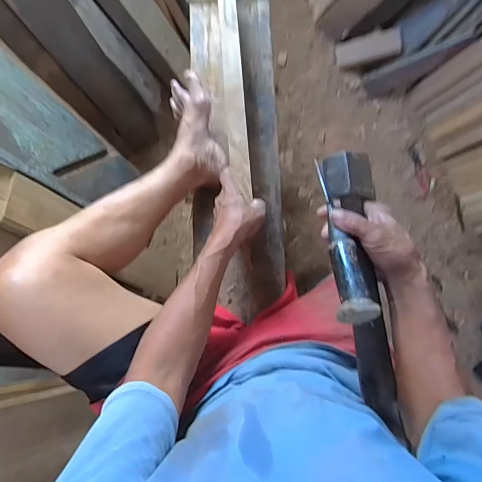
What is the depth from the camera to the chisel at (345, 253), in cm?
46.6
